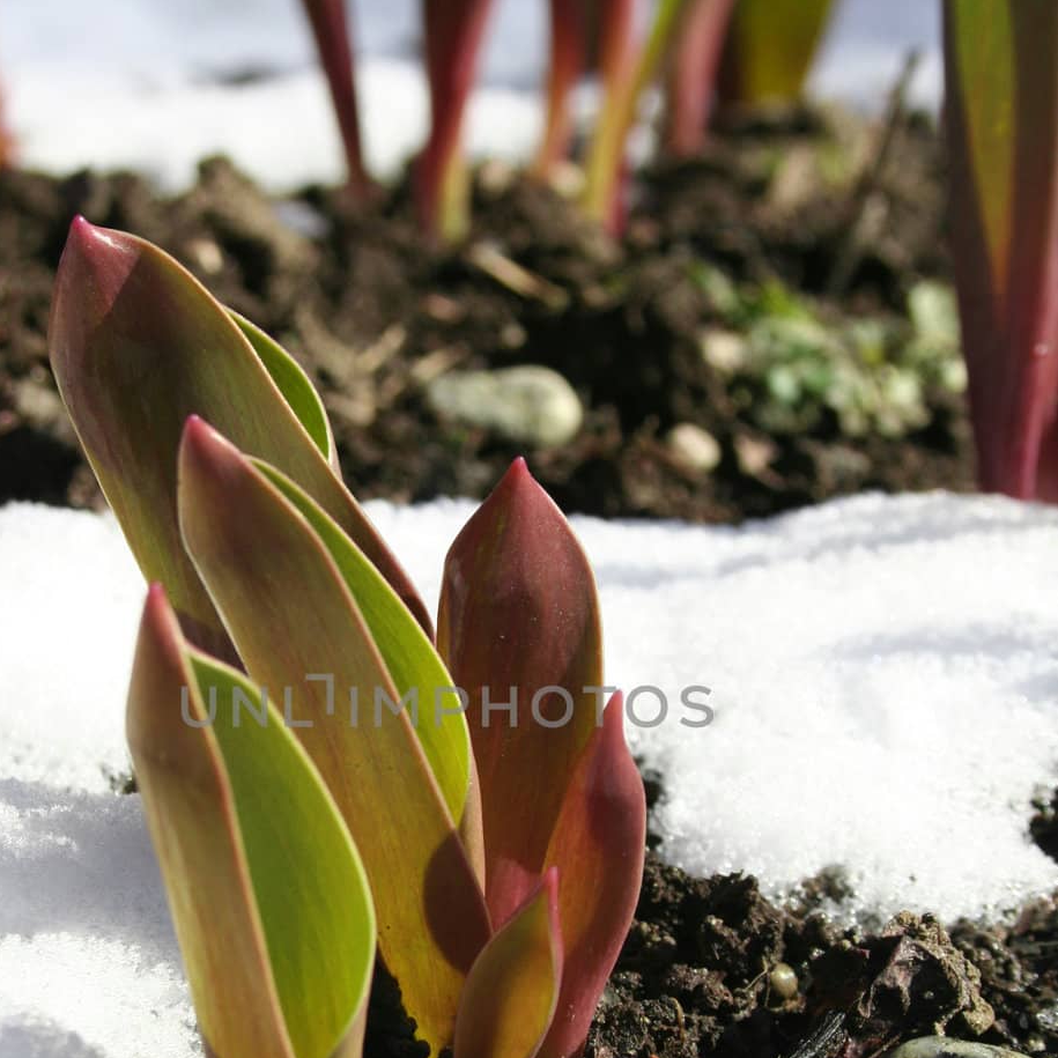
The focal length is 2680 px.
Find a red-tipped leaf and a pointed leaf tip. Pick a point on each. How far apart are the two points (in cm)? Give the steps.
Red-tipped leaf: pixel (254, 909), depth: about 31.5 cm
Pointed leaf tip: pixel (520, 670), depth: about 37.3 cm
Offset in the image plane: about 4.4 cm
Depth offset = 37.3 - 31.5 = 5.8 cm
Distance = sqrt(offset in the image plane^2 + depth offset^2) = sqrt(4.4^2 + 5.8^2) = 7.3 cm
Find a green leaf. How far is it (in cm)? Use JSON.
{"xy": [354, 725], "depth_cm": 35.2}
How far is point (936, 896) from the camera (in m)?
0.425
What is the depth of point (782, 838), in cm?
42.8
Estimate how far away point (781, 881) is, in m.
0.424
